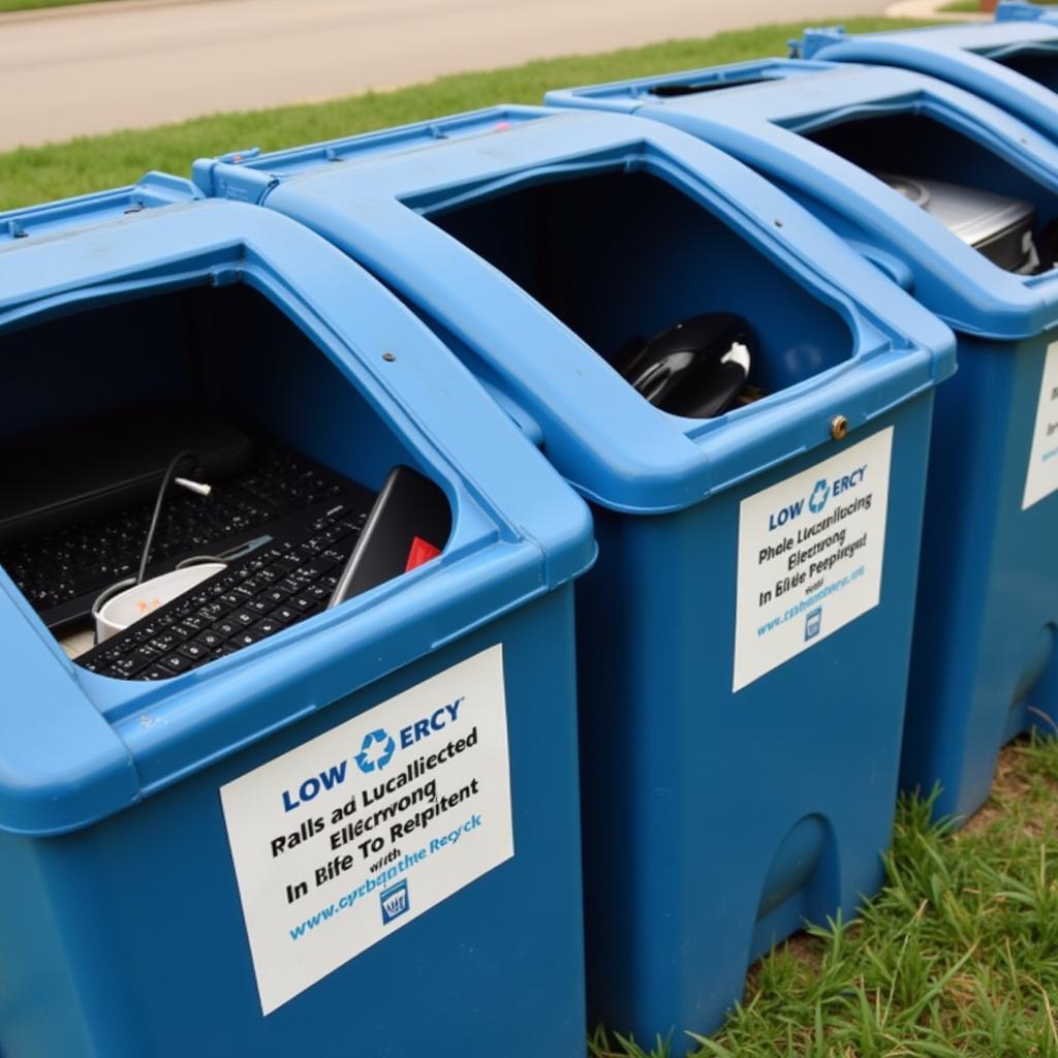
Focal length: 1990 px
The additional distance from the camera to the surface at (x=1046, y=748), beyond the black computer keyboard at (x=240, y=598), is 0.75 meters.
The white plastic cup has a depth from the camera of 1.71 meters.
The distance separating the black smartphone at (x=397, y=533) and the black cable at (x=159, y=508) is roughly 0.26 meters.
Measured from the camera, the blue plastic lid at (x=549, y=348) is 1.71 meters away.
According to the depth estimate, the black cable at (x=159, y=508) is 1.82 meters from the camera.
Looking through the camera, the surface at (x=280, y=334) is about 1.89 meters away.
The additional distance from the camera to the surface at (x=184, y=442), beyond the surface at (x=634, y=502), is 0.26 meters.
